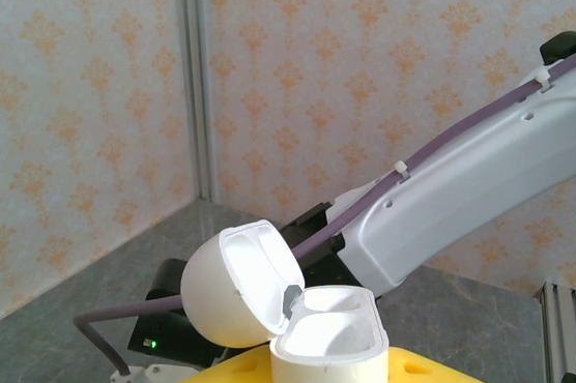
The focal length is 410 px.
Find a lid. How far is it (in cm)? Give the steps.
Location: (242, 280)
Edge pixels: (216, 236), (267, 339)
Apparent size = √((267 - 216)² + (339 - 236)²) = 115 px
True size ≈ 1.9 cm
Depth = focal length × true size / apparent size = 410 × 1.9 / 115 = 6.8 cm
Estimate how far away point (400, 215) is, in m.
0.245
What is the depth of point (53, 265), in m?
0.641
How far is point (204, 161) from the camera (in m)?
0.880
